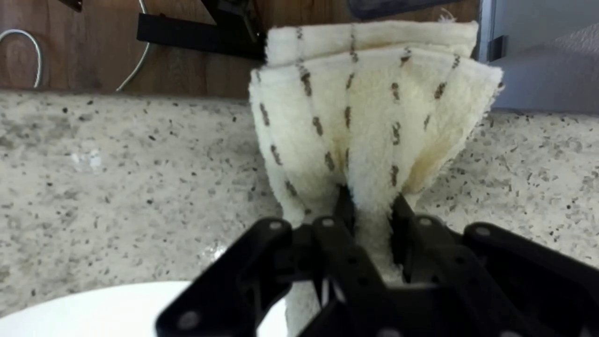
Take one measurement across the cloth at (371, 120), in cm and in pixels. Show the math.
True size ≈ 9.3 cm
Edges: (265, 64), (451, 162)
Size in the image = √((451 − 265)² + (162 − 64)²) = 210 px
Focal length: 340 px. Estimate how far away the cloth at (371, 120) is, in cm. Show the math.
Distance from the camera = focal length × true size ÷ size in the image = 340 × 9.3 ÷ 210 = 15.1 cm
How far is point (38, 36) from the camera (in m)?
1.003
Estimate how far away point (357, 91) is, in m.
0.142
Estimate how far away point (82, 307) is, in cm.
17.9
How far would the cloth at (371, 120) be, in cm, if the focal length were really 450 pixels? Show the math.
Distance from the camera = focal length × true size ÷ size in the image = 450 × 9.3 ÷ 210 = 19.9 cm
